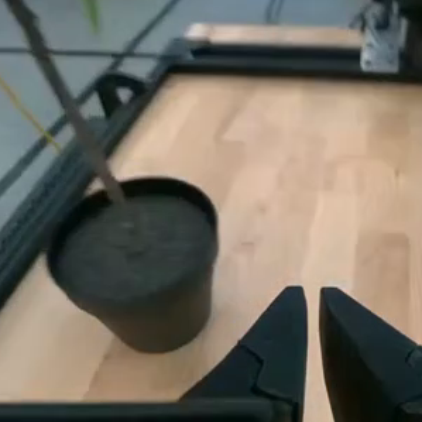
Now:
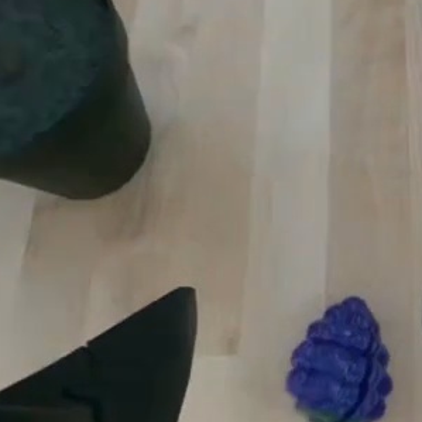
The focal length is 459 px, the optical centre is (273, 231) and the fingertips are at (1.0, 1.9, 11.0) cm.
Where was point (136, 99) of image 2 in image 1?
[210, 286]
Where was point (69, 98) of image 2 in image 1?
[174, 274]
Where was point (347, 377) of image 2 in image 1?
out of view
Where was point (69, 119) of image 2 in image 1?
[172, 288]
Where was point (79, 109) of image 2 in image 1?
[180, 283]
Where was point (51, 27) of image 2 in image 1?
[172, 229]
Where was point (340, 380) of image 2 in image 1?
out of view
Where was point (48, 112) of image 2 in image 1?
[158, 281]
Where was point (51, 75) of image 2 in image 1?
[165, 258]
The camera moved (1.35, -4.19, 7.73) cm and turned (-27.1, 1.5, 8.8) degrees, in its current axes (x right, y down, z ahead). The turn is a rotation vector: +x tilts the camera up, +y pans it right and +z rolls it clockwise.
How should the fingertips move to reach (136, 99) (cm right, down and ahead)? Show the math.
In image 1: (210, 286)
Lens distortion: small
With the camera's turn undone = (210, 286) rotated by (27.1, -1.5, -8.8) degrees = (186, 73)
Disparity in x = 186 − 136 = 50 px
Pixels from centre = 186 − 273 = -87 px
Depth = (focal length × move right − pixels from centre × move ahead) ÷ disparity = (459 × 1.35 − (-87) × 7.73) ÷ 50 = (619.65 − (-672.51)) ÷ 50 = 1292.16 ÷ 50 = 25.8 cm
Right of the camera = (x − centre x) × depth ÷ focal length = (136 − 273) × 25.8 ÷ 459 = -7.7 cm
Down from the camera = (y − centre y) × depth ÷ focal length = (99 − 231) × 25.8 ÷ 459 = -7.4 cm
From the fingertips = (right, down, depth) − fingertips = (-7.7, -7.4, 25.8) − (1.0, 1.9, 11.0) = (-8.7, -9.3, 14.8) cm
Would the fingertips close on that exact spot? no
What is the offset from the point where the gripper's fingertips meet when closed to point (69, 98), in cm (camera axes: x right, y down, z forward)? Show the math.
In image 1: (174, 274)
Lens distortion: small
With the camera's turn undone = (174, 274) rotated by (27.1, -1.5, -8.8) degrees = (145, 66)
Disparity in x = 145 − 69 = 76 px
Pixels from centre = 145 − 273 = -128 px
Depth = (focal length × move right − pixels from centre × move ahead) ÷ disparity = (459 × 1.35 − (-128) × 7.73) ÷ 76 = (619.65 − (-989.44)) ÷ 76 = 1609.09 ÷ 76 = 21.2 cm
Right of the camera = (x − centre x) × depth ÷ focal length = (69 − 273) × 21.2 ÷ 459 = -9.4 cm
Down from the camera = (y − centre y) × depth ÷ focal length = (98 − 231) × 21.2 ÷ 459 = -6.1 cm
From the fingertips = (right, down, depth) − fingertips = (-9.4, -6.1, 21.2) − (1.0, 1.9, 11.0) = (-10.4, -8.0, 10.2) cm
Would the fingertips close on that exact spot? no
